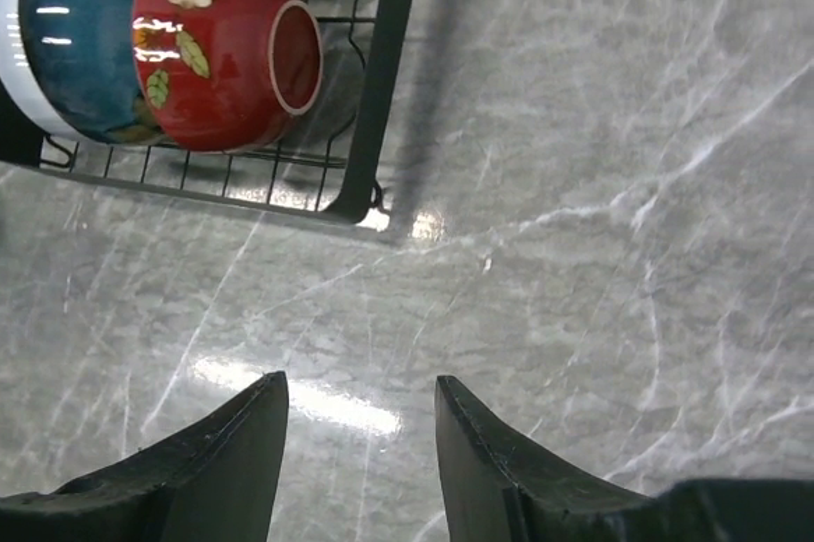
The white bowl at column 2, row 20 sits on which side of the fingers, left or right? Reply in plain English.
The white bowl at column 2, row 20? left.
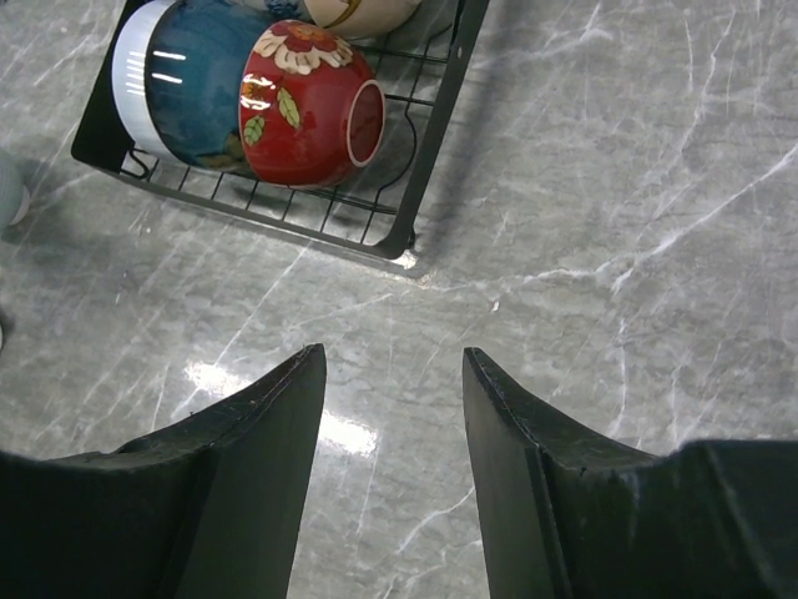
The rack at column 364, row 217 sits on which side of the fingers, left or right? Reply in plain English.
The rack at column 364, row 217? left.
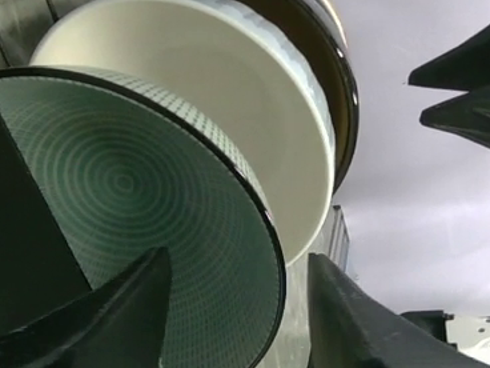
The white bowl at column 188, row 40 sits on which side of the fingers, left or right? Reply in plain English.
The white bowl at column 188, row 40? left.
